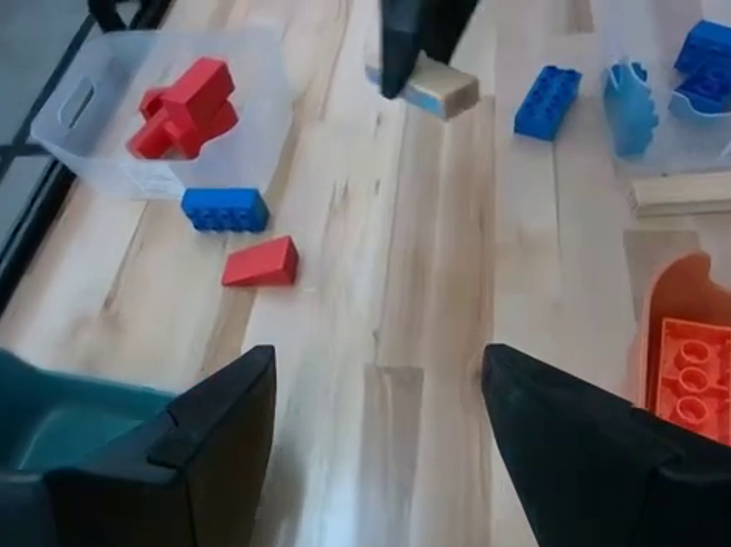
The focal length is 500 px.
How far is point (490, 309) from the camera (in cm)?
34.2
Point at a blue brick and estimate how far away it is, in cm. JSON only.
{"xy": [552, 93], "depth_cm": 40.5}
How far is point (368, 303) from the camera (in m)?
0.363
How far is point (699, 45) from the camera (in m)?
0.388
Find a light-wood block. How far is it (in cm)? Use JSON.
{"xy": [696, 193], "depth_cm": 33.9}
